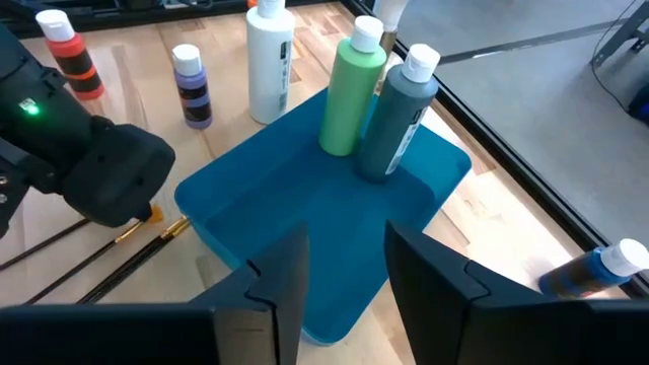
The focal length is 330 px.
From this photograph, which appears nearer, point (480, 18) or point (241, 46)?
point (241, 46)

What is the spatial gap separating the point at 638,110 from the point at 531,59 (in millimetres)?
730

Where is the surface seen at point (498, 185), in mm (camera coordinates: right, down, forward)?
(231, 8, 431)

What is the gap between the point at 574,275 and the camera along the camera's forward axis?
1.027 feet

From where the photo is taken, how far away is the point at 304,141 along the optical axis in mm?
410

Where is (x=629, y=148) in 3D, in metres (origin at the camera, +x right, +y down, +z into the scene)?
(1.826, -0.181, 1.942)

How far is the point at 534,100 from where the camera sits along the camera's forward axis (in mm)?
2075

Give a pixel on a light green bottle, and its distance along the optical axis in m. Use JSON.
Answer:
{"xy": [349, 86], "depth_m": 0.333}

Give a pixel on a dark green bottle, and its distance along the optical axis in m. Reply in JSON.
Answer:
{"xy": [399, 106], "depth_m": 0.308}

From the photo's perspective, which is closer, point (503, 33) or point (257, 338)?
point (257, 338)

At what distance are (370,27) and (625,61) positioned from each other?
10.741 feet

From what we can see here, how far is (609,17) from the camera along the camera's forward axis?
2.910 metres

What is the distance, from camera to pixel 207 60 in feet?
1.607

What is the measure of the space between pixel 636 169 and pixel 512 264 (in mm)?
2145

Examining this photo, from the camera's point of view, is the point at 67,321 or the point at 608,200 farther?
the point at 608,200

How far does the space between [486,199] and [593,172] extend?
1864 millimetres

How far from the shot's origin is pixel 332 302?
0.312 meters

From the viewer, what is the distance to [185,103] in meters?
0.378

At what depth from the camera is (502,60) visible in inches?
90.41
